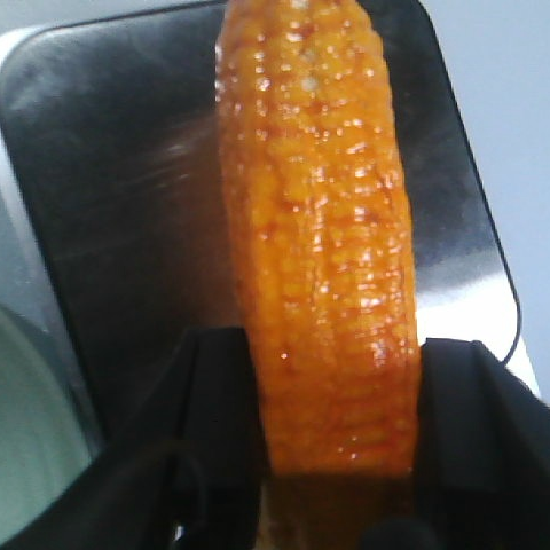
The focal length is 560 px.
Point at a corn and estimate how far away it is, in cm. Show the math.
Position in the image: (317, 201)
Endpoints: (233, 247), (410, 229)
Size in the image = sqrt((410 - 233)^2 + (247 - 229)^2) = 178 px
True size ≈ 3.2 cm
Distance from the camera = focal length * true size / size in the image = 560 * 3.2 / 178 = 10.1 cm
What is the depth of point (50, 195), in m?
0.147
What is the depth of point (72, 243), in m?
0.148
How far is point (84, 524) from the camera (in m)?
0.069
